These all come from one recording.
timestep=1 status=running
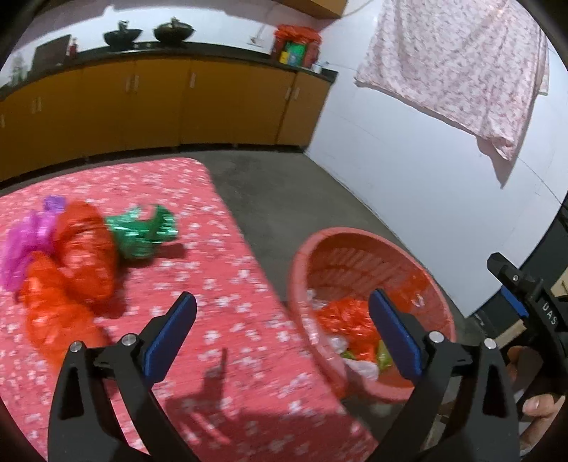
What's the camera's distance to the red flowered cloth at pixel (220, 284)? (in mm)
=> 207 mm
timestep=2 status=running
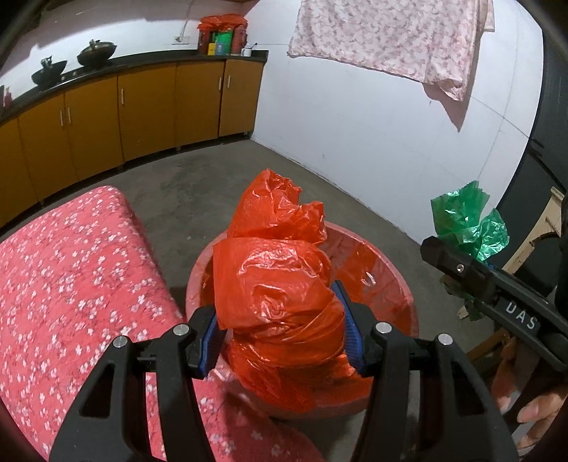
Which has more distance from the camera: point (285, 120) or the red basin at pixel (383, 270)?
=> Point (285, 120)
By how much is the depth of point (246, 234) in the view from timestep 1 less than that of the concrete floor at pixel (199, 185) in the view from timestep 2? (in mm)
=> 225 mm
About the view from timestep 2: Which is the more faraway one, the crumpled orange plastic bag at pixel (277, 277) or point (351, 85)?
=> Point (351, 85)
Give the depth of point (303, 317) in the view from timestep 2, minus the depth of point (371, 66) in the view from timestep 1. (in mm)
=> -1094 mm
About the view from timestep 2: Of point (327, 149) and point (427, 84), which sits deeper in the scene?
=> Point (327, 149)
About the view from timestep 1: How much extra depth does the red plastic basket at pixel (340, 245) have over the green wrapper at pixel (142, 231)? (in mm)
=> 162 mm
